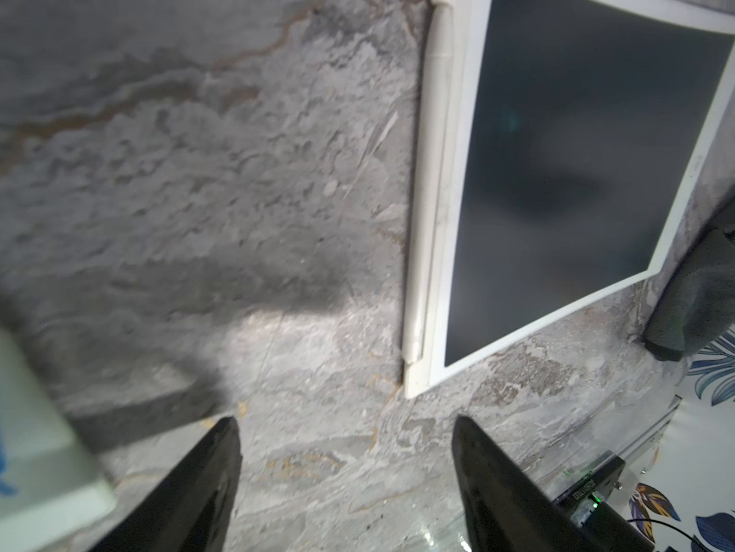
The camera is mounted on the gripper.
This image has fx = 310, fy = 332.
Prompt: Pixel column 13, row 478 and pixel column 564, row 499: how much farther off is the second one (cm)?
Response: 30.0

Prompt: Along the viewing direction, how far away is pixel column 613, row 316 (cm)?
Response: 25.0

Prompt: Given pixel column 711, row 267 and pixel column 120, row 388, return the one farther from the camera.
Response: pixel column 711, row 267

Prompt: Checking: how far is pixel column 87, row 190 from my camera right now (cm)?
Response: 6.3

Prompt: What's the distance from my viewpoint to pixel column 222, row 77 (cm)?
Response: 6.9

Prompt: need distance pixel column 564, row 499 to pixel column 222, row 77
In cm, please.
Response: 48.7

